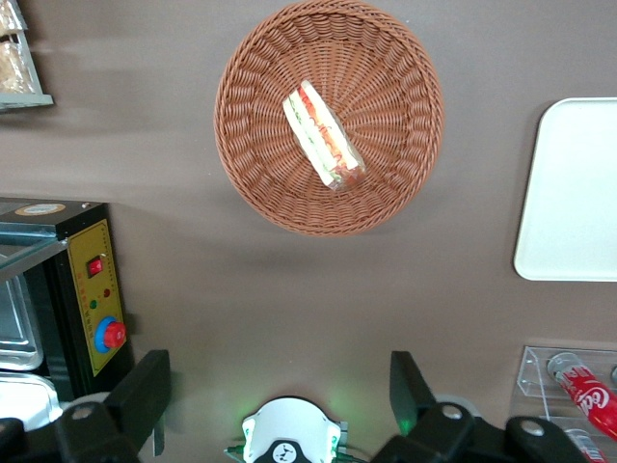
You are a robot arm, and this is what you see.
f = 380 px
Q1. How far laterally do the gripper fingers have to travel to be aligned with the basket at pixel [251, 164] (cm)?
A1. 7.2 cm left to line up with the basket at pixel [251, 164].

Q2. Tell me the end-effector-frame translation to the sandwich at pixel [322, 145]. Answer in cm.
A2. In gripper coordinates, the offset from the fingertips to the sandwich at pixel [322, 145] is 2.7 cm right, 11.2 cm up and 30.2 cm forward.

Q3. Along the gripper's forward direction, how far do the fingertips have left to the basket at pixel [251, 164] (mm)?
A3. Around 393 mm forward.

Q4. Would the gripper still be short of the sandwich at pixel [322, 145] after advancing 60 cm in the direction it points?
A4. no

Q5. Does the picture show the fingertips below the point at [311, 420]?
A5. No.

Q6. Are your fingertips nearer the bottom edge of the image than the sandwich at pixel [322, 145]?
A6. Yes.

